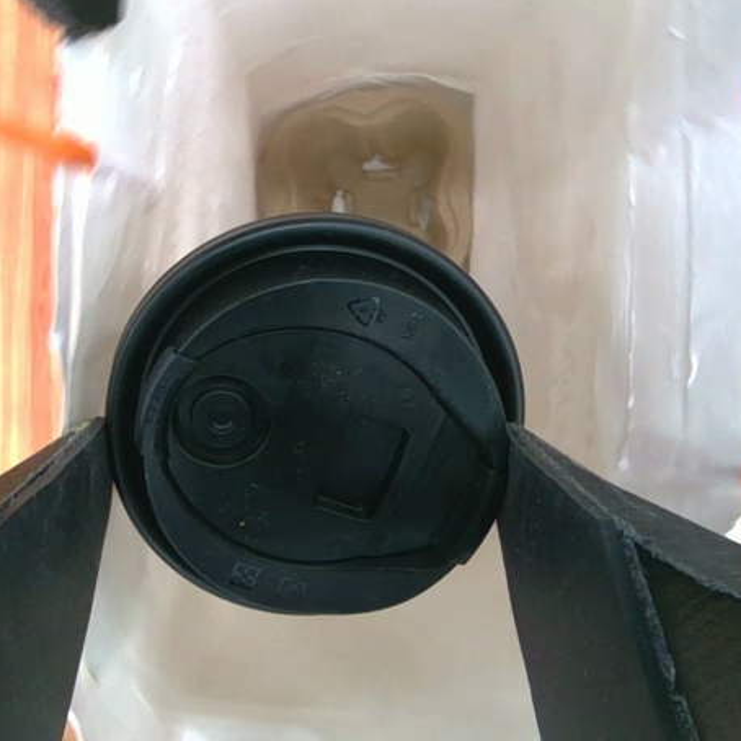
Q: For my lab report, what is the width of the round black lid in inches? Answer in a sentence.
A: I'd put it at 3.2 inches.
